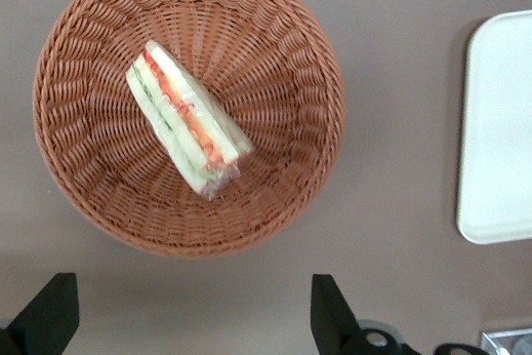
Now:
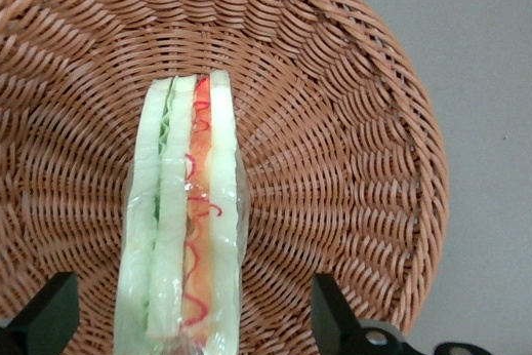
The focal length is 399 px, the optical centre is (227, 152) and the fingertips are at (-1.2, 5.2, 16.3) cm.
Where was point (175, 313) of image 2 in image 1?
[202, 156]
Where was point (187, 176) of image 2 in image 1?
[170, 102]
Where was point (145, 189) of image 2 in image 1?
[157, 122]
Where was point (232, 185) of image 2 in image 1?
[189, 89]
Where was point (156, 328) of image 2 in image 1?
[198, 166]
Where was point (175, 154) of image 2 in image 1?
[158, 97]
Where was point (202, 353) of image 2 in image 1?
[223, 161]
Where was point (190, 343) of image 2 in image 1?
[215, 161]
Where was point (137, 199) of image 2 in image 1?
[158, 128]
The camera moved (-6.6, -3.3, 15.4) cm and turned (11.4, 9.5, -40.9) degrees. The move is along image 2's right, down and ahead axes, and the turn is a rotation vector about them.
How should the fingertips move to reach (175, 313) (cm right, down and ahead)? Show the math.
Same point in image 1: (202, 156)
Lens distortion: small
Corrected for the turn = (202, 156) rotated by (-11.4, -9.5, 40.9) degrees = (114, 189)
Shift in y = 189 - 313 = -124 px
Pixels from centre = 189 - 152 = 37 px
Depth = (focal length × move down - pixels from centre × move ahead) / shift = (399 × (-3.3) - 37 × 15.4) / (-124) = (-1316.7 - 569.8) / (-124) = -1886.5 / (-124) = 15.2 cm
Right of the camera = (x - centre x) × depth / focal length = (175 - 227) × 15.2 / 399 = -2.0 cm
Down from the camera = (y - centre y) × depth / focal length = (313 - 152) × 15.2 / 399 = 6.1 cm
Offset = (right, down, depth) - fingertips = (-2.0, 6.1, 15.2) - (-1.2, 5.2, 16.3) = (-0.8, 0.9, -1.1) cm
Between the fingers? yes
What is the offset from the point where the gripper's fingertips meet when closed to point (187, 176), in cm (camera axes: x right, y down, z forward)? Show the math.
Same point in image 1: (170, 102)
Lens distortion: small
Corrected for the turn = (170, 102) rotated by (-11.4, -9.5, 40.9) degrees = (128, 126)
Shift in x = 128 - 187 = -59 px
Pixels from centre = 128 - 227 = -99 px
Depth = (focal length × move right - pixels from centre × move ahead) / shift = (399 × (-6.6) - (-99) × 15.4) / (-59) = (-2633.4 - (-1524.6)) / (-59) = -1108.8 / (-59) = 18.8 cm
Right of the camera = (x - centre x) × depth / focal length = (187 - 227) × 18.8 / 399 = -1.9 cm
Down from the camera = (y - centre y) × depth / focal length = (176 - 152) × 18.8 / 399 = 1.1 cm
Offset = (right, down, depth) - fingertips = (-1.9, 1.1, 18.8) - (-1.2, 5.2, 16.3) = (-0.7, -4.1, 2.5) cm
Between the fingers? no
